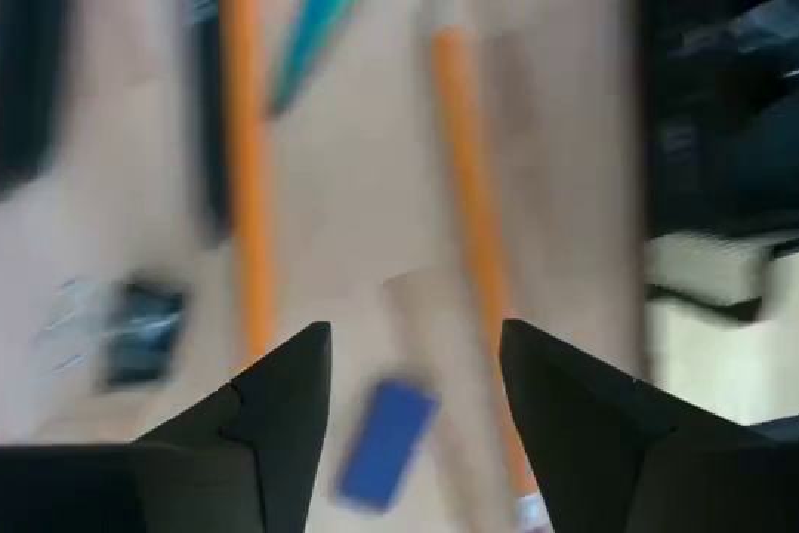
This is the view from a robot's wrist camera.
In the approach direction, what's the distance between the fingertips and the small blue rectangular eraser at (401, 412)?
I'd say 3.8 cm.
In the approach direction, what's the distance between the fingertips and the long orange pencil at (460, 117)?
I'd say 6.4 cm.
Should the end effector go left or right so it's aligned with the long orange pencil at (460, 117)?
Right, judging by the image.
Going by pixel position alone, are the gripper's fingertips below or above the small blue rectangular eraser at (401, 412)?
The gripper's fingertips appear above the small blue rectangular eraser at (401, 412) in the shot.
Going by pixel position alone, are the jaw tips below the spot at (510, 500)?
No.
